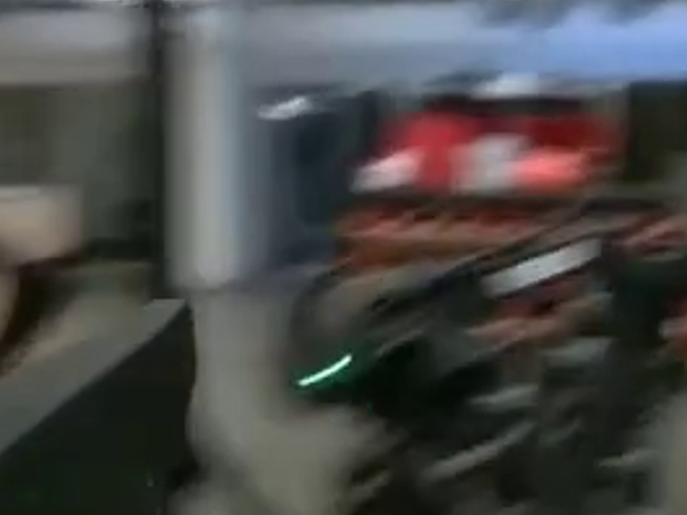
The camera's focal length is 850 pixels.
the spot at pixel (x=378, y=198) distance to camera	233.1 centimeters
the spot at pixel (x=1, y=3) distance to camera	471.4 centimeters
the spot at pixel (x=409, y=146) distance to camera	238.3 centimeters
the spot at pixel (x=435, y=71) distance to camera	471.0 centimeters
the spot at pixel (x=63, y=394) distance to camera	8.1 centimeters
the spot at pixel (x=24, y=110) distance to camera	471.7 centimeters
